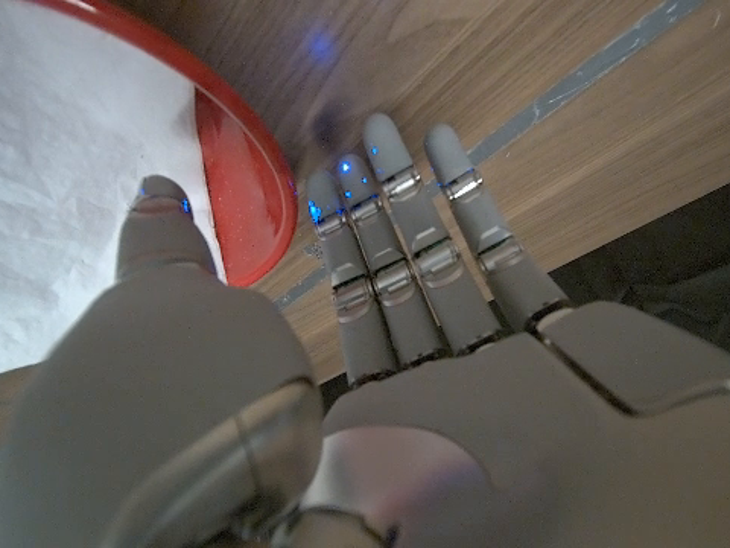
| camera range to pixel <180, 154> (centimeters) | 17.7 |
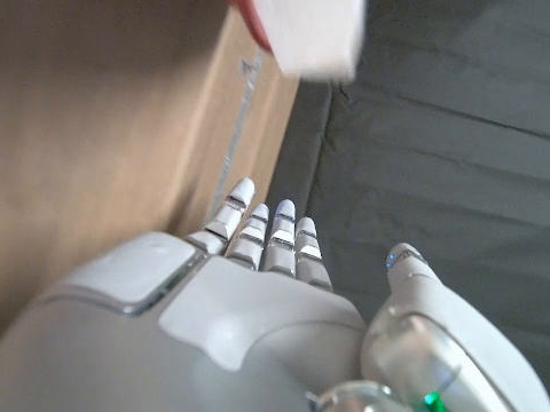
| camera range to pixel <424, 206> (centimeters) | 49.1 |
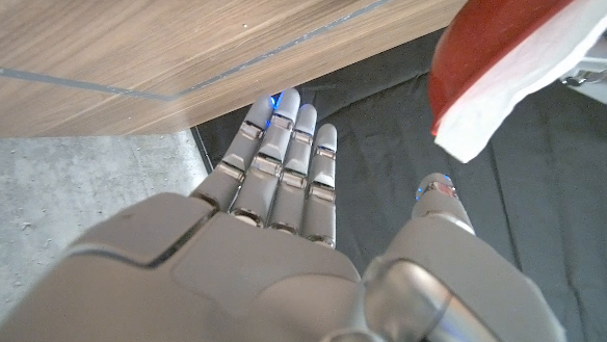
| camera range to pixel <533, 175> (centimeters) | 53.8 |
